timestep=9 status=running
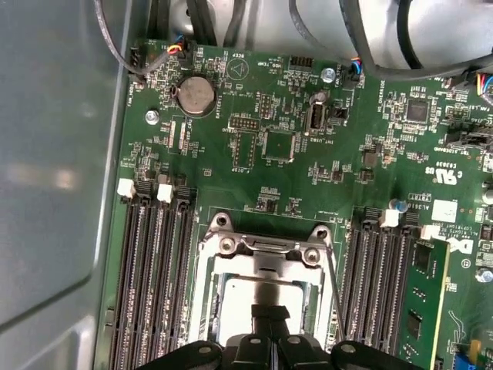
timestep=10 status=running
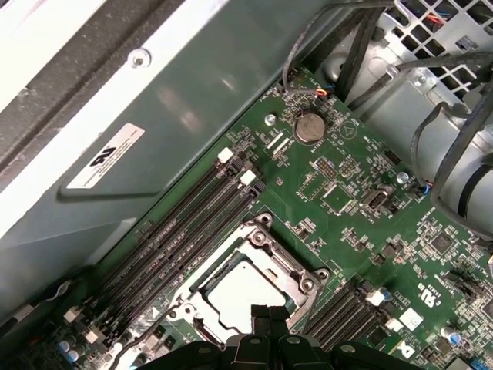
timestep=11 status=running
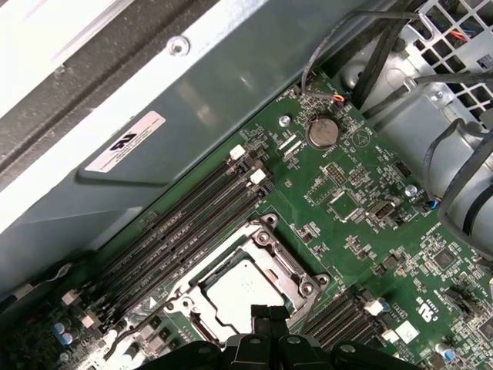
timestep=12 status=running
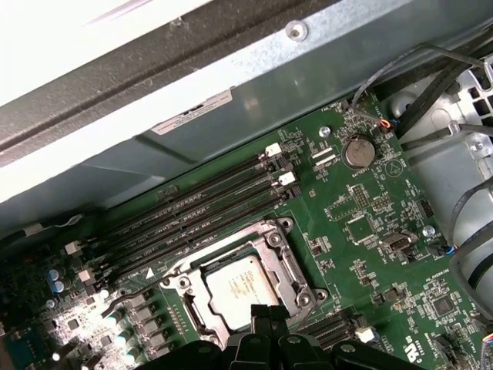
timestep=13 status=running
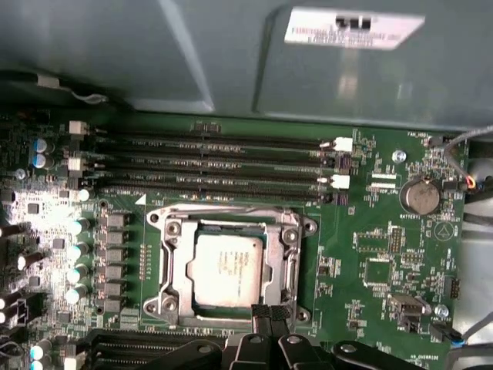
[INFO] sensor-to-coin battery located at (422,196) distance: 18.1 centimetres
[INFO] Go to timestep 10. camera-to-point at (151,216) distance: 21.5 centimetres
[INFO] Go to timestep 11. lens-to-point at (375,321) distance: 20.0 centimetres
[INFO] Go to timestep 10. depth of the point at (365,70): 23.0 centimetres
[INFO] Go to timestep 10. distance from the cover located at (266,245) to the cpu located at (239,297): 3.9 centimetres
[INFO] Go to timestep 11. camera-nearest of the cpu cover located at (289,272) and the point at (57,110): The point at (57,110)
